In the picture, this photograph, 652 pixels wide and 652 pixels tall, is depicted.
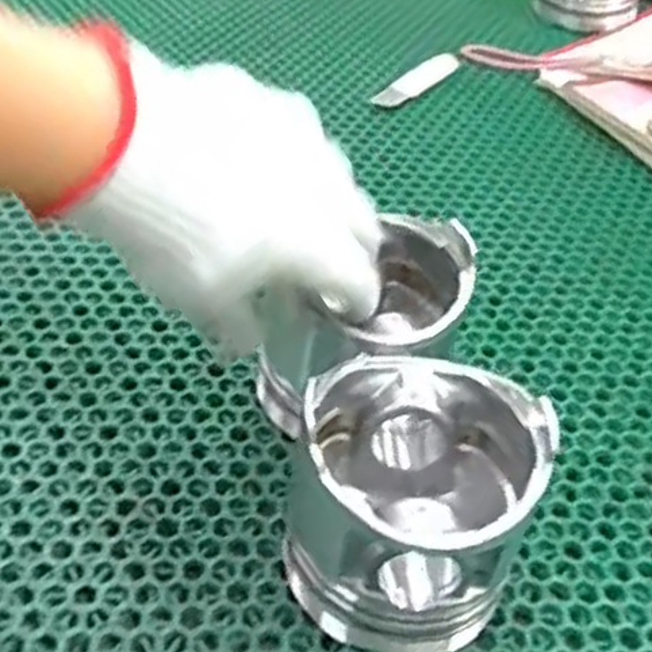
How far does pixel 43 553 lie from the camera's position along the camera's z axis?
38.5cm

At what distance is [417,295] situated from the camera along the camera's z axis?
18.33 inches

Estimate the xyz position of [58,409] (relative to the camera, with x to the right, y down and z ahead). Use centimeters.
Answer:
(-12.5, 3.9, 44.1)

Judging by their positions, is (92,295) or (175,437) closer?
(175,437)

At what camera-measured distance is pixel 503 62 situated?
74.5 centimetres

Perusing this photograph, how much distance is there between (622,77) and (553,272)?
22.5 centimetres

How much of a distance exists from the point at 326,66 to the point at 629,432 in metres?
0.595

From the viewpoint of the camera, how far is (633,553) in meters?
0.418

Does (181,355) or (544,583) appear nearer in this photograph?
(544,583)

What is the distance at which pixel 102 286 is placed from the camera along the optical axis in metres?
0.503

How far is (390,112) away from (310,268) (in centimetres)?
35.8

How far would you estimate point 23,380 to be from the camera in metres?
0.451

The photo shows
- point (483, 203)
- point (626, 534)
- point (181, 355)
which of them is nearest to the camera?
point (626, 534)

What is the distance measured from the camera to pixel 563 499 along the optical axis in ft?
1.426

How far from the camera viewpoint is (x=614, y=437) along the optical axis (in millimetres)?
467

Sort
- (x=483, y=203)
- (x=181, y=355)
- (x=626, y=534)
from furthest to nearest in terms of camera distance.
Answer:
(x=483, y=203) > (x=181, y=355) > (x=626, y=534)

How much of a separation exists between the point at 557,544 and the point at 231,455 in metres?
0.148

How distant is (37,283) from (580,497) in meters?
0.295

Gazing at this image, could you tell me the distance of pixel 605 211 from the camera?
614mm

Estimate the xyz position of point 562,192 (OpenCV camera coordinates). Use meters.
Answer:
(0.156, -0.088, 0.626)

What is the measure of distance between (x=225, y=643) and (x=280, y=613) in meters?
0.025

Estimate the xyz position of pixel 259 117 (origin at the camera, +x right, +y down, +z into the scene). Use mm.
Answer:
(-25, -77, 343)

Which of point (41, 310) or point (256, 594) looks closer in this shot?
point (256, 594)
